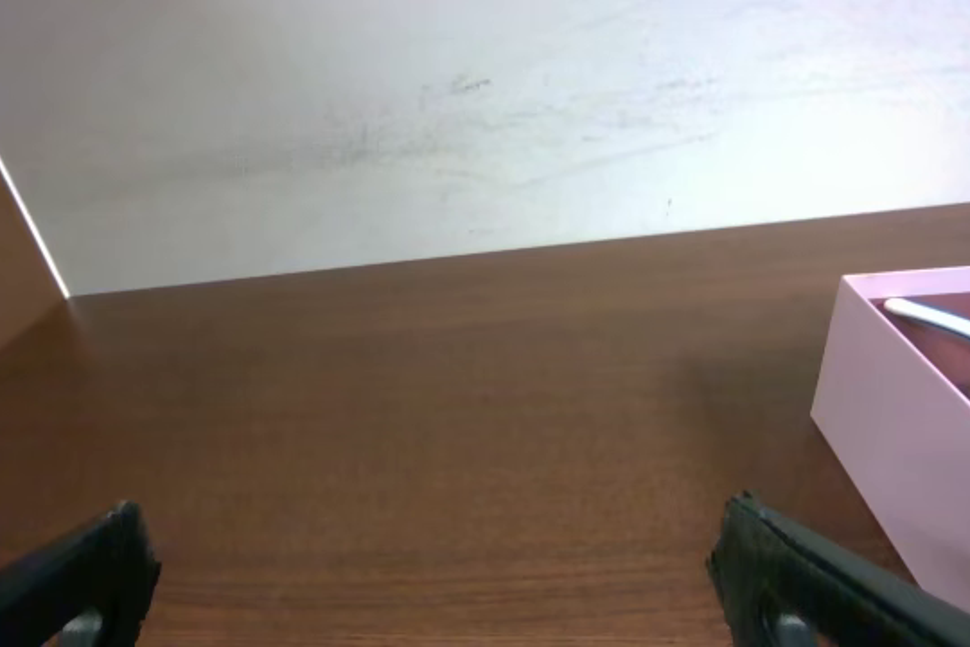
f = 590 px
**Could you tell me how far to the left or right the toothbrush is from the fingers in cm? Answer in a sentence.**
That's 26.1 cm to the right.

**I want to know how far the toothbrush is from the camera. (in cm) Answer in a sentence.**
The depth is 28.3 cm.

